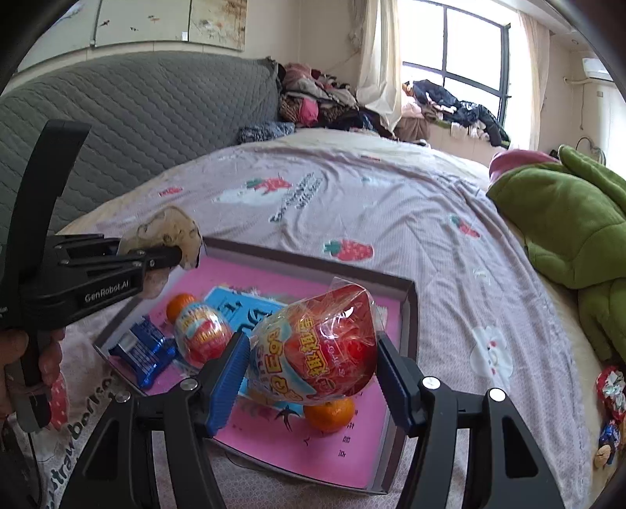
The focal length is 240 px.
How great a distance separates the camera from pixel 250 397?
0.182 metres

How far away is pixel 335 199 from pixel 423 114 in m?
2.364

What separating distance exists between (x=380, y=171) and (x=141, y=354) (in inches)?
27.76

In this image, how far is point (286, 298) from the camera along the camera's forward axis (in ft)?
0.911

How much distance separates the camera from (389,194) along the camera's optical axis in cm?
51.2

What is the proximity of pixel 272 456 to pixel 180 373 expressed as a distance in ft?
0.385

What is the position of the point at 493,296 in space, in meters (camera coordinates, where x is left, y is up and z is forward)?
(-0.268, -0.033, 0.276)

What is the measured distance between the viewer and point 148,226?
15.4 centimetres

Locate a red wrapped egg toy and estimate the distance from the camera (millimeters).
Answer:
[317, 344], 99 millimeters

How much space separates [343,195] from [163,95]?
864mm

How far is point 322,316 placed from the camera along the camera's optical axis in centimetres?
10.7

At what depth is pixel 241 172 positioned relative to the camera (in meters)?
0.613

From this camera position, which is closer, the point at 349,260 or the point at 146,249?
the point at 146,249

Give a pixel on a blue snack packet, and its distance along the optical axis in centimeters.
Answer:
(142, 352), 18.0 centimeters

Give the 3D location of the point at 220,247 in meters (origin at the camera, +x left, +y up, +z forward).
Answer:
(0.130, 0.039, 0.328)

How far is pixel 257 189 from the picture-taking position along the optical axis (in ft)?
1.704

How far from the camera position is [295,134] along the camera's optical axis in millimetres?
1253

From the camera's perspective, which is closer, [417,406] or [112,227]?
[417,406]

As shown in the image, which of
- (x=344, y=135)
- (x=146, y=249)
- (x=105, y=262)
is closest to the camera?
(x=105, y=262)
